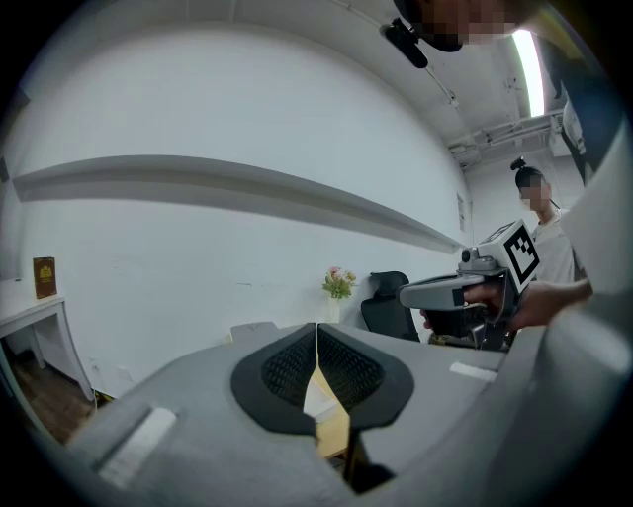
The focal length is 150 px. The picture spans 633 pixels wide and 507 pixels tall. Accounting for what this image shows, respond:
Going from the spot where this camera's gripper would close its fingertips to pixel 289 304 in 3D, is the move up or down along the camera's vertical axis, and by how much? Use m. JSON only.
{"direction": "down", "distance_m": 0.239}

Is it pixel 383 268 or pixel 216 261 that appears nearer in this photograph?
pixel 216 261

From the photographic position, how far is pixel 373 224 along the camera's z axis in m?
1.08

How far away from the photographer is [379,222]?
1110mm

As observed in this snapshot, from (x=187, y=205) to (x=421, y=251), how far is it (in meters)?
1.97

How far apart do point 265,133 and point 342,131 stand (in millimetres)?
473

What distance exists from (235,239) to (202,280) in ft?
0.85

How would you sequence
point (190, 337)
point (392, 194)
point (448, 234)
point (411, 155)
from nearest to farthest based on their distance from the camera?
point (190, 337)
point (392, 194)
point (411, 155)
point (448, 234)

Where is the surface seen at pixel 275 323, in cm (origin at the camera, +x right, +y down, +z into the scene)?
(-22.9, 39.1, 75.5)

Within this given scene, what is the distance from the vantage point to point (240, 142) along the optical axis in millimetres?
522

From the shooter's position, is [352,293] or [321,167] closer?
[321,167]

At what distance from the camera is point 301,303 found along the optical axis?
82.3 cm

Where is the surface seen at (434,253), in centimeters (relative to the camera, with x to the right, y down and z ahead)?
(147.3, 2.8, 159.6)

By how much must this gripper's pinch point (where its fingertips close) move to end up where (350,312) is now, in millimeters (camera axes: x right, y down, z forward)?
(223, 368, 873)

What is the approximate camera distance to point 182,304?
551 millimetres

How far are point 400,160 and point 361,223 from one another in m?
0.64

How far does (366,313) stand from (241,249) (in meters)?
0.79

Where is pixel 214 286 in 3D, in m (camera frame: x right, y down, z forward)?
(-0.494, 0.167, 0.624)

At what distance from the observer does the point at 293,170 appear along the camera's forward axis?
62.7cm

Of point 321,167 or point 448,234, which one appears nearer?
point 321,167

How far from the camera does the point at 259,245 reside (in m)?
0.73

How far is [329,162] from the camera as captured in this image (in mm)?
712

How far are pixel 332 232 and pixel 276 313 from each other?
57.7 cm

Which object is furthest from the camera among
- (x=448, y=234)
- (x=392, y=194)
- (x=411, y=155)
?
(x=448, y=234)

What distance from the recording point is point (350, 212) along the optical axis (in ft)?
3.22

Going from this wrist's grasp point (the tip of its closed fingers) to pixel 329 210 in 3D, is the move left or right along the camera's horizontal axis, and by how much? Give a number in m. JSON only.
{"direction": "right", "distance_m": 0.070}

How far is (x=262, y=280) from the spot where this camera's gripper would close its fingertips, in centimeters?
69.2
